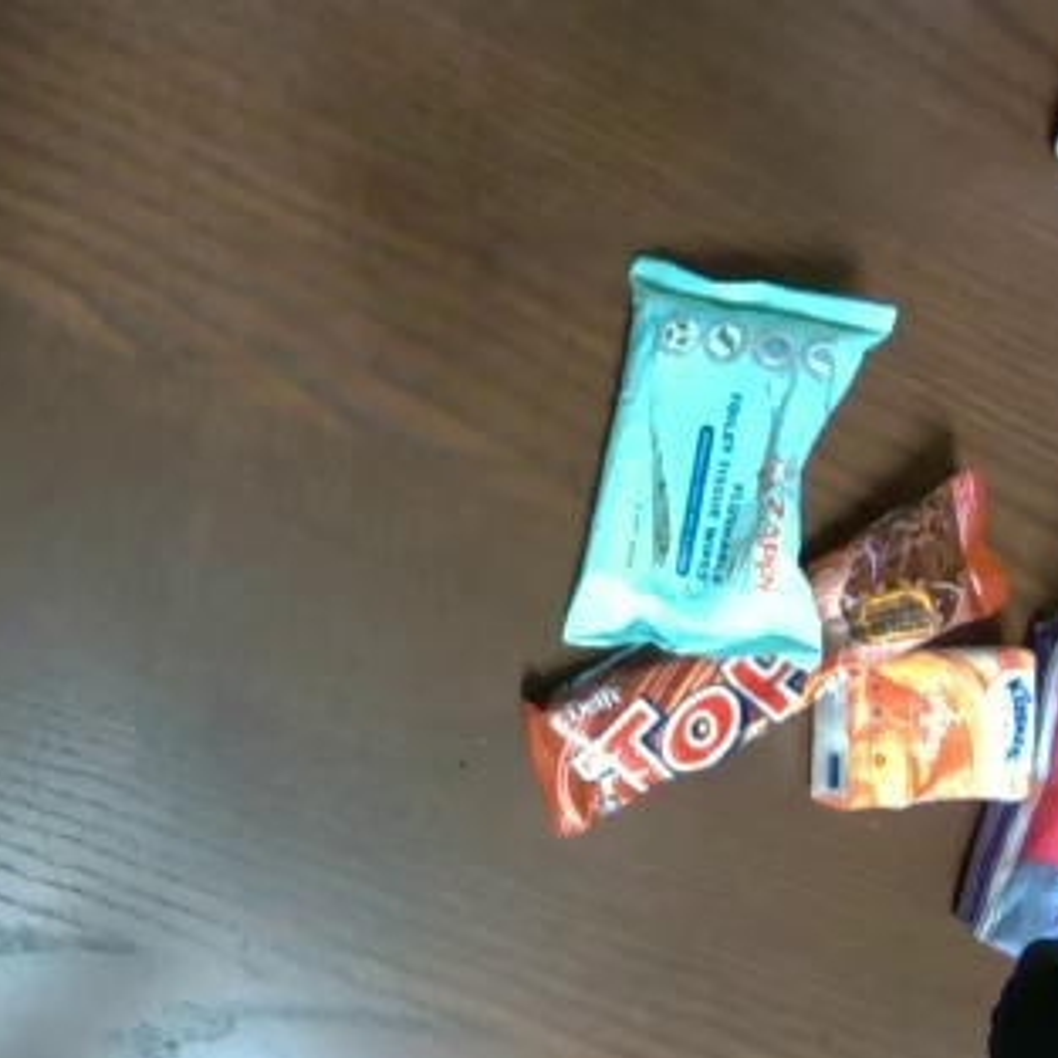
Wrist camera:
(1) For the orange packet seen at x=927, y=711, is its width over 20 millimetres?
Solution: yes
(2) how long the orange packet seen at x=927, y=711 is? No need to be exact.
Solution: 74 millimetres
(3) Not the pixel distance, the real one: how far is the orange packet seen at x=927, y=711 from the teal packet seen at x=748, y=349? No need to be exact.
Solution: 137 millimetres
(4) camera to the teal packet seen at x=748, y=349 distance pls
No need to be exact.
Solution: 346 millimetres
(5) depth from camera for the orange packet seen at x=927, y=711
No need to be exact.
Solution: 372 millimetres
